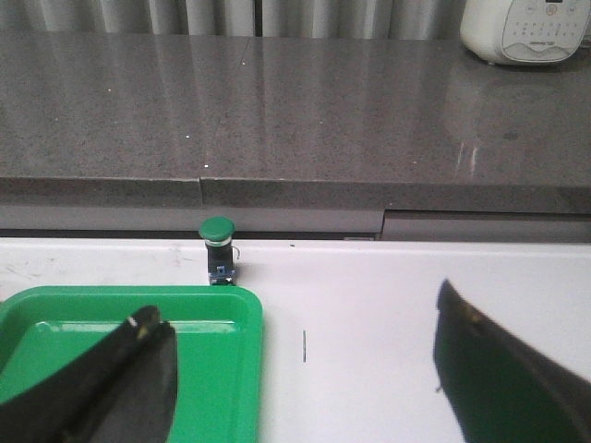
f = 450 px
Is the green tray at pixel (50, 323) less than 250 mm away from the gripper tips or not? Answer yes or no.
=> No.
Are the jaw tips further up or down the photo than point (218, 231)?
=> Down.
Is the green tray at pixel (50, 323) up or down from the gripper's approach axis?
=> Down.
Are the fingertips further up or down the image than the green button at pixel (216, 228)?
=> Down.
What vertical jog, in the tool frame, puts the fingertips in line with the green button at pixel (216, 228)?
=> 120 mm down.
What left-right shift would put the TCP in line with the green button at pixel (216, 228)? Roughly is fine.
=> 88 mm left.
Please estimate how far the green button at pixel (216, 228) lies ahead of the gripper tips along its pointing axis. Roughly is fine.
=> About 356 mm.
